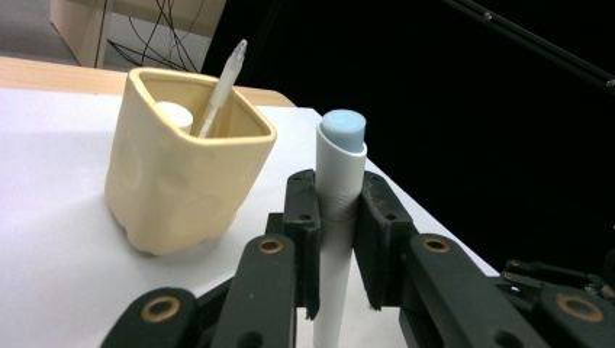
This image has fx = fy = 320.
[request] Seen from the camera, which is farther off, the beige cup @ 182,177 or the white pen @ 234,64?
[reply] The white pen, it's more distant.
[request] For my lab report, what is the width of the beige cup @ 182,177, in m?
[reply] Around 0.097 m across.
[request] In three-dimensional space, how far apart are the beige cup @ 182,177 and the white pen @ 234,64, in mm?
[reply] Best guess: 102 mm.
